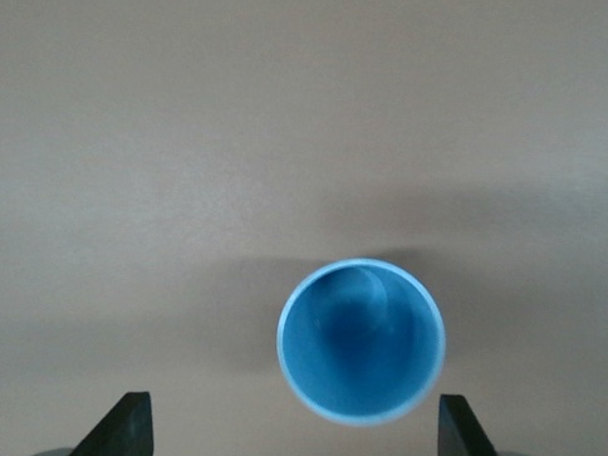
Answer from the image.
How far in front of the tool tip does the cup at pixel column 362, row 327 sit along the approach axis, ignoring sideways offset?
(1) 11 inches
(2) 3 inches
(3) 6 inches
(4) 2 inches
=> 3
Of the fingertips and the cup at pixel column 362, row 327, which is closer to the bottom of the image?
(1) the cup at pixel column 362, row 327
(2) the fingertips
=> 2
